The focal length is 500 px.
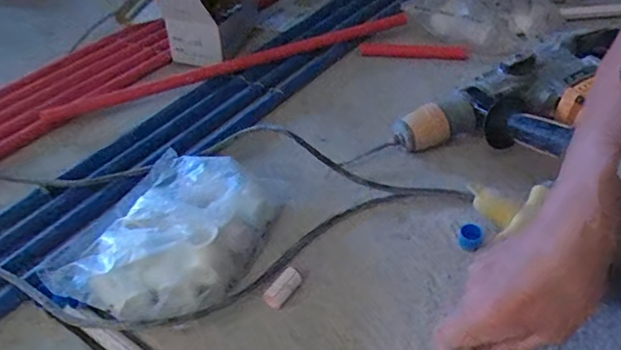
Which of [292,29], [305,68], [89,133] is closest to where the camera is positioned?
[89,133]

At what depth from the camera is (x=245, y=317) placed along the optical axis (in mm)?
477

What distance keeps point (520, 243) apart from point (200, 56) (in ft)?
2.06

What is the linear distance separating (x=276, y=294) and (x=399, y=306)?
0.398ft

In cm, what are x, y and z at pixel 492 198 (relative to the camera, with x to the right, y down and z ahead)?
(20.0, 2.6, 54.8)

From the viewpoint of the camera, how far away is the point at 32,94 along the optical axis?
753 millimetres

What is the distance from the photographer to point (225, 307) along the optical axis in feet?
1.57

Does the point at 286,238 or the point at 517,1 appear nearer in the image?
the point at 286,238

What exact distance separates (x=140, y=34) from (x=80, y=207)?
39.6cm

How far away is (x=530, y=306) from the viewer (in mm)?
356

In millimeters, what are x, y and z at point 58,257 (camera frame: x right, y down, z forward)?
(-261, 85, 515)

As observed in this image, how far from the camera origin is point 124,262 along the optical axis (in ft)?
1.57

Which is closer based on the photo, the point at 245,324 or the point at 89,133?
the point at 245,324

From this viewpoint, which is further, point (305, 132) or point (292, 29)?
point (292, 29)

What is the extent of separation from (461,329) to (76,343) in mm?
348

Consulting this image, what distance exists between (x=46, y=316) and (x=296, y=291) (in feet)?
0.81

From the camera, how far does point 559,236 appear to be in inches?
14.66

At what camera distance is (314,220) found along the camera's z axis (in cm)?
57.2

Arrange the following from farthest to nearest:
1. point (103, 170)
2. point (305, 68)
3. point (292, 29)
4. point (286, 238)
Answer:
point (292, 29), point (305, 68), point (103, 170), point (286, 238)

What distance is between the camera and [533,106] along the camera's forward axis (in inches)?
24.82

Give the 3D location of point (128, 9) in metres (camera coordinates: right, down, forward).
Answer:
(-0.328, -0.299, 0.897)

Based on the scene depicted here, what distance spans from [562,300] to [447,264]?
169mm

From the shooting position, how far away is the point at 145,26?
2.822 ft
